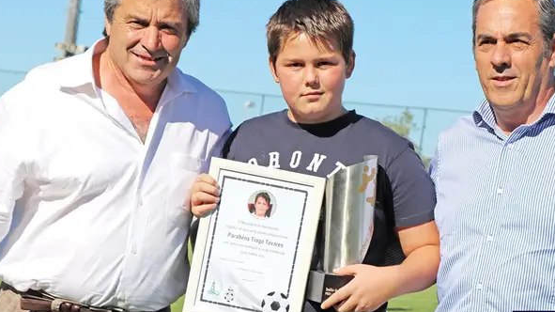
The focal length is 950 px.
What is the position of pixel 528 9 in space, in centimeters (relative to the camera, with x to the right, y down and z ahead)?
(84, -49, 315)

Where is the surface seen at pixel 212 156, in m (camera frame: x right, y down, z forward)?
(-0.25, 0.00, 3.69)

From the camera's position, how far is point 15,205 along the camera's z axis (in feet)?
11.8

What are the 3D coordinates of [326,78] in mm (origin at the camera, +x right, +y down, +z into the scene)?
(164, -260, 3204)

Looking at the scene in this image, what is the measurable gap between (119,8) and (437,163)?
4.22ft

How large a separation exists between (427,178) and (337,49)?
21.6 inches

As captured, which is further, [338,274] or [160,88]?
[160,88]

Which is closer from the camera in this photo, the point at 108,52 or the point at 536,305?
the point at 536,305

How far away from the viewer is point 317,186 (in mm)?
3145

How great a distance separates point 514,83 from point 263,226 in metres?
0.97

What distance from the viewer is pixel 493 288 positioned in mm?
3071

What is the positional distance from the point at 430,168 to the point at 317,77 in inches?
26.0

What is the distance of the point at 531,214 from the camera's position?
120 inches

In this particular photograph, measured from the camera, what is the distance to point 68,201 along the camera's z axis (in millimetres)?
3464

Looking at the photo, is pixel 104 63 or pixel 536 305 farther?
pixel 104 63

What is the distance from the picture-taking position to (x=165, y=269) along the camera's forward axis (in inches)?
139

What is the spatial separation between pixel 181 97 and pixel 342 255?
96 cm

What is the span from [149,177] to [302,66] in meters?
0.72

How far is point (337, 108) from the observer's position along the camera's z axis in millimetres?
3299

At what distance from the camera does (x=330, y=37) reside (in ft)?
10.5

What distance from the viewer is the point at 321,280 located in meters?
3.15
